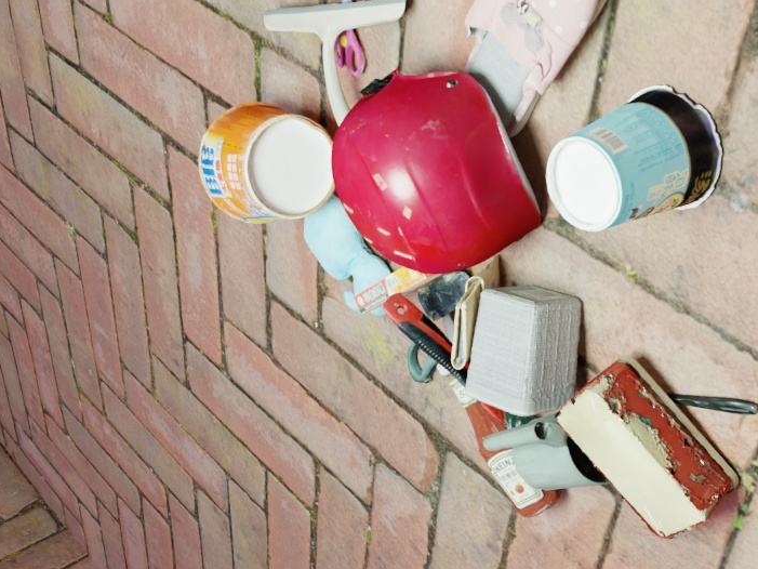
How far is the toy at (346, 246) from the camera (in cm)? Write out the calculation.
Edge pixels: (333, 195), (361, 312)
Actual size ≈ 15.2 cm
Size in pixels = √((361 - 333)² + (312 - 195)²) = 120 px
Focal length ≈ 990 px
Distance from the camera = focal length · actual size / size in pixels = 990 · 15.2 / 120 = 125.4 cm
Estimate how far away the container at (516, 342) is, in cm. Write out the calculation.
Edge pixels: (523, 286), (523, 416)
Actual size ≈ 13.4 cm
Size in pixels = 416 - 286 = 130 px
Distance from the camera = focal length · actual size / size in pixels = 990 · 13.4 / 130 = 102.0 cm
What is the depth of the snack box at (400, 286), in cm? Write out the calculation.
Edge pixels: (360, 312), (436, 274)
Actual size ≈ 9.9 cm
Size in pixels = √((436 - 360)² + (312 - 274)²) = 85 px
Distance from the camera = focal length · actual size / size in pixels = 990 · 9.9 / 85 = 115.3 cm
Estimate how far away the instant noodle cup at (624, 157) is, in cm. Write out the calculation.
Edge pixels: (545, 179), (719, 135)
Actual size ≈ 14.9 cm
Size in pixels = √((719 - 545)² + (179 - 135)²) = 179 px
Distance from the camera = focal length · actual size / size in pixels = 990 · 14.9 / 179 = 82.4 cm
